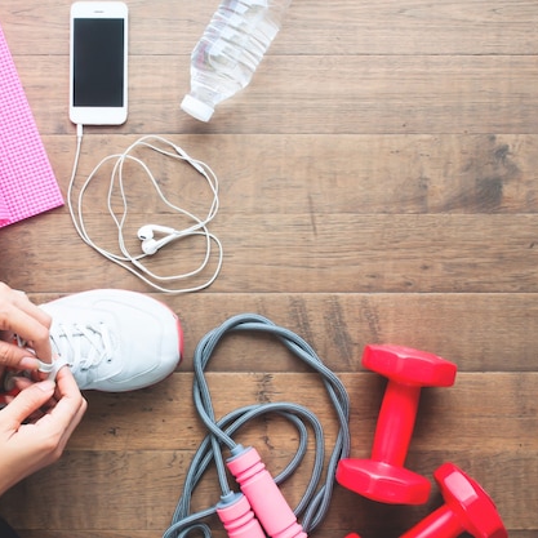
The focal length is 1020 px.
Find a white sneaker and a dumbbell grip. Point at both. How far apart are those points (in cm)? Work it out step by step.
White sneaker: at (115, 338), depth ~ 101.0 cm
Dumbbell grip: at (395, 423), depth ~ 101.3 cm
Offset across the image ~ 28.9 cm
Depth offset = 101.3 - 101.0 = 0.3 cm
Total distance = sqrt(offset across the image**2 + depth offset**2) = sqrt(28.9**2 + 0.3**2) = 28.9 cm
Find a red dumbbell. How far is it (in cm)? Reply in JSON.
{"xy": [395, 425], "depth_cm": 101.3}
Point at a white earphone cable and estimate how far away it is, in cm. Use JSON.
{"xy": [124, 210], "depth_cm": 107.1}
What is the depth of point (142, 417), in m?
1.058
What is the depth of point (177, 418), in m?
1.059
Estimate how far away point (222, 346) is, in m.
1.063
